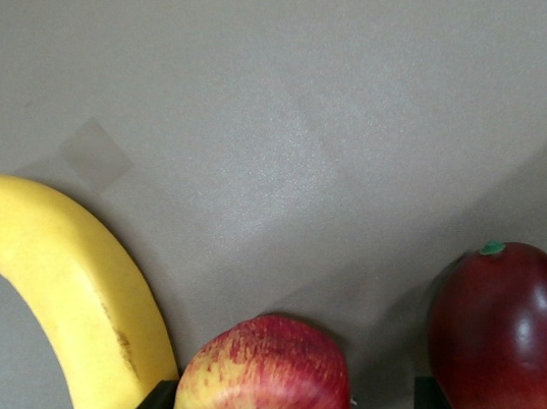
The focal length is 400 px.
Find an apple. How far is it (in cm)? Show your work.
Position in the image: (263, 402)
Edge pixels: (176, 396), (347, 396)
Span in pixels = 347 - 176 = 171 px
True span: about 6.1 cm
Depth = focal length * true span / span in pixels = 400 * 6.1 / 171 = 14.3 cm
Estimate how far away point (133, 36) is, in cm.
17.9
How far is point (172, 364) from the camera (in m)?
0.176
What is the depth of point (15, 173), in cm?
18.4
